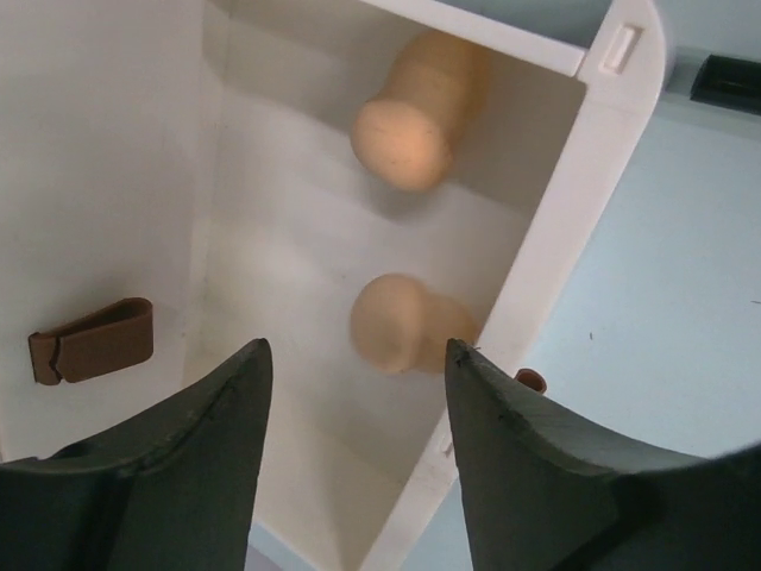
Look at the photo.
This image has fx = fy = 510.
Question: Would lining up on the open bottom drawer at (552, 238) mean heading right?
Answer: Yes.

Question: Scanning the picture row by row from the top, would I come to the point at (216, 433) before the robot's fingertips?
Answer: No.

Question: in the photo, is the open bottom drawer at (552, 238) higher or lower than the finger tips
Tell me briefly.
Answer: In the photo, the open bottom drawer at (552, 238) appears higher than the finger tips.

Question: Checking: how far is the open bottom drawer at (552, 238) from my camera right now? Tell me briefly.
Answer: Roughly 0.124 m from the viewpoint.

